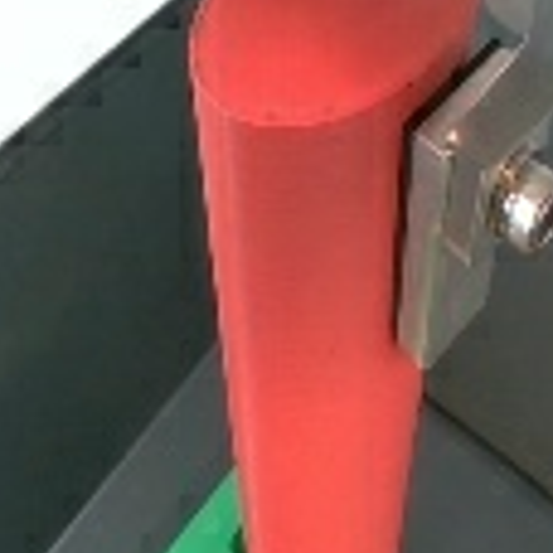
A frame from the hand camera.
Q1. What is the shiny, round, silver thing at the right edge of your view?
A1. It looks like the head of a metal bolt or screw.

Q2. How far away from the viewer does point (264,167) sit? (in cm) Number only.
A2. 11.3

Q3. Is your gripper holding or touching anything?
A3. It isn't clear from this view, though a grey metal piece sits right beside a tall upright object.

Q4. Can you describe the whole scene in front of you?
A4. A smooth red upright piece with a rounded top edge fills the middle of the view, with a metal bracket and a shiny bolt to its right. Dark and grey surfaces lie behind it, with a bit of green at the bottom and a bright white area in the upper left corner.

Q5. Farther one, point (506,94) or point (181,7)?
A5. point (181,7)

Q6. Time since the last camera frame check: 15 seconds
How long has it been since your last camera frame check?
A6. 15 seconds

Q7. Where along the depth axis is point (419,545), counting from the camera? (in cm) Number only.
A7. 39.7

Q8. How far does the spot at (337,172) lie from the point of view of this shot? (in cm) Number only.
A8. 11.2

